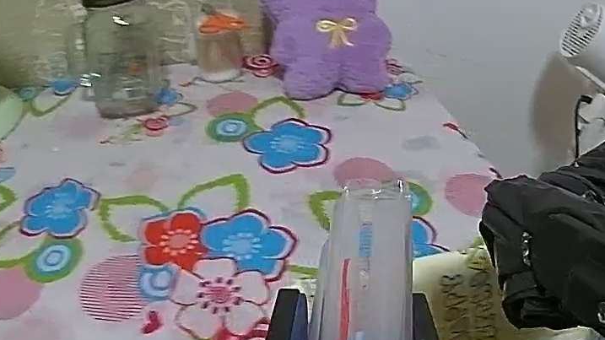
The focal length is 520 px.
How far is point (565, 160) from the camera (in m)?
0.956
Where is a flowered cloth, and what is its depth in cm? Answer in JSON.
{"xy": [86, 240], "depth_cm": 36.8}
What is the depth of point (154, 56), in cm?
52.1
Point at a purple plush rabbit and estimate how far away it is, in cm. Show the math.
Position in the image: (326, 13)
Edges: (269, 20), (377, 3)
Size in the image = √((377 − 269)² + (20 − 3)²) = 109 px
Physical size ≈ 12.5 cm
Distance = focal length × physical size ÷ size in the image = 520 × 12.5 ÷ 109 = 59.6 cm
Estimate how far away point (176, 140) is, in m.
0.492
